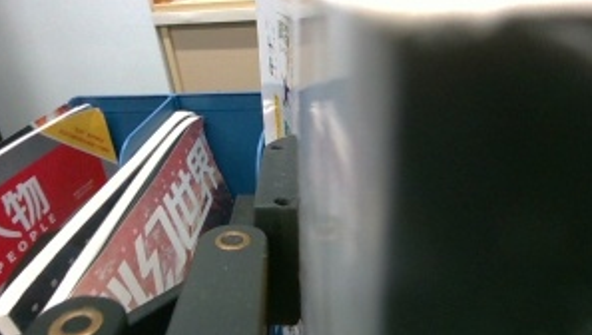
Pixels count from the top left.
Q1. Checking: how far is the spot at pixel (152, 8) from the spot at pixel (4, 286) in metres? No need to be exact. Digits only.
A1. 1.3

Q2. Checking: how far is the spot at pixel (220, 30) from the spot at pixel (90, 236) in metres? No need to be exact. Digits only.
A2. 1.3

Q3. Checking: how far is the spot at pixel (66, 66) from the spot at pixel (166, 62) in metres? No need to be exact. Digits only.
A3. 0.4

